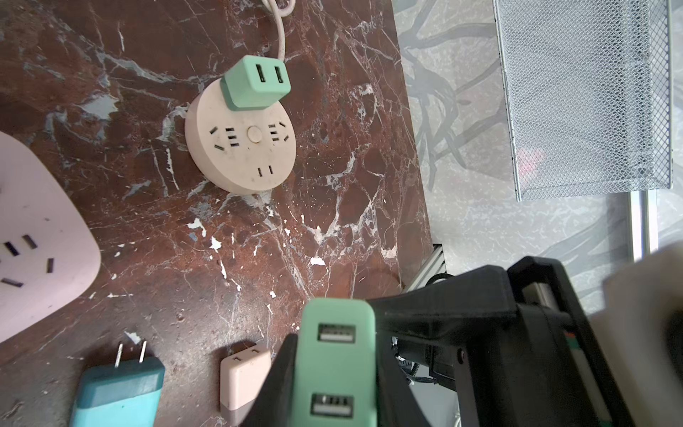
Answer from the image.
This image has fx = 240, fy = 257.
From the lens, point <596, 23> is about 40 centimetres away.
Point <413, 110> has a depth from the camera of 63 centimetres.
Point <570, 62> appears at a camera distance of 43 centimetres.
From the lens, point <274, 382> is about 7 centimetres away.
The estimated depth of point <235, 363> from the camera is 21 centimetres.
